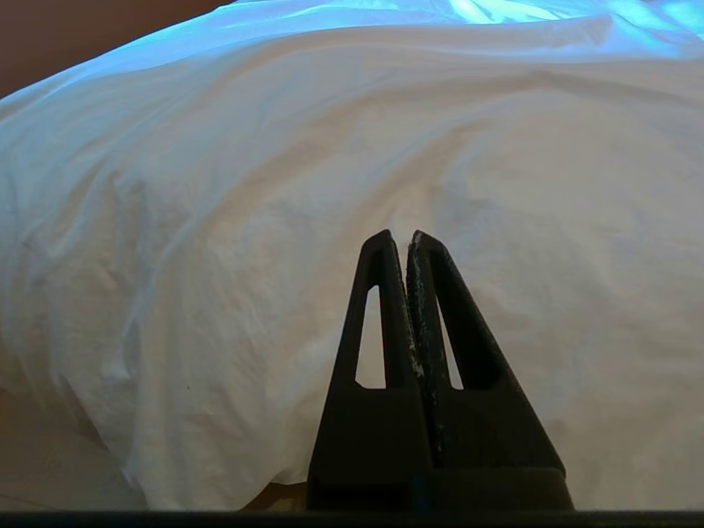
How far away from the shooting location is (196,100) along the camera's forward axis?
0.450 m

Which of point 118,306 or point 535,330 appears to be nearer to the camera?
point 535,330

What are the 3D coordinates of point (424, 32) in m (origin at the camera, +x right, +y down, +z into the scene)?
(0.083, -0.264, 0.536)

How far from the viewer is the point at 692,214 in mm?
324

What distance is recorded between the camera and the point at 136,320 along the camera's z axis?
415 mm

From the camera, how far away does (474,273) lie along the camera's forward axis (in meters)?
0.327

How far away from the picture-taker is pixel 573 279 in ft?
1.021

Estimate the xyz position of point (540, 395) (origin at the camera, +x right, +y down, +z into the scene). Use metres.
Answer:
(0.123, 0.086, 0.305)

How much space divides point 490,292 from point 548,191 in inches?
3.56

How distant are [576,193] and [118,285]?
1.297 ft

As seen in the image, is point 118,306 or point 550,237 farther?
point 118,306

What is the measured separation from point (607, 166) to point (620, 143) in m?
0.030

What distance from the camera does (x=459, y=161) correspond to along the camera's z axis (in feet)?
1.208

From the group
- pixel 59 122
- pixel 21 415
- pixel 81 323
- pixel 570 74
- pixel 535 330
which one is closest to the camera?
pixel 535 330

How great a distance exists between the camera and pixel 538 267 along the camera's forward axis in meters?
0.318

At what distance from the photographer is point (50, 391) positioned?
1.806 feet

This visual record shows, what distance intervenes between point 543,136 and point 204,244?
279 millimetres

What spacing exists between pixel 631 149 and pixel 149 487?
49.5 cm

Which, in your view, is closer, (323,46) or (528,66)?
(528,66)

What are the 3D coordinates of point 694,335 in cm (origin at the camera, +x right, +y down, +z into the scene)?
(21.8, 4.6, 29.2)

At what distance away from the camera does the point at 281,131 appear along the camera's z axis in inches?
15.87

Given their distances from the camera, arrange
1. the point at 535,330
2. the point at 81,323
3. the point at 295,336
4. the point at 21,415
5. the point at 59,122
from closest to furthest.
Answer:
the point at 535,330
the point at 295,336
the point at 81,323
the point at 59,122
the point at 21,415

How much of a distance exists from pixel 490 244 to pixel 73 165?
15.35 inches
